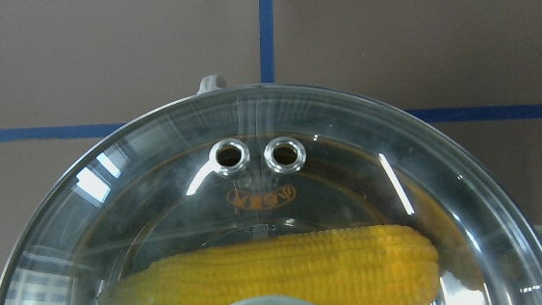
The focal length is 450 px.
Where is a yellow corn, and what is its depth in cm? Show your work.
Position in the image: (374, 271)
Endpoints: (98, 297), (437, 266)
Span in pixels = √((437 − 98)² + (297 − 266)²) = 340 px
Actual span ≈ 17.2 cm
Depth = focal length × actual span ÷ span in pixels = 450 × 17.2 ÷ 340 = 22.8 cm
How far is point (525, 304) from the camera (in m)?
0.19
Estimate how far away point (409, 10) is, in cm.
32.0
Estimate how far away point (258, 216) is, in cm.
25.8
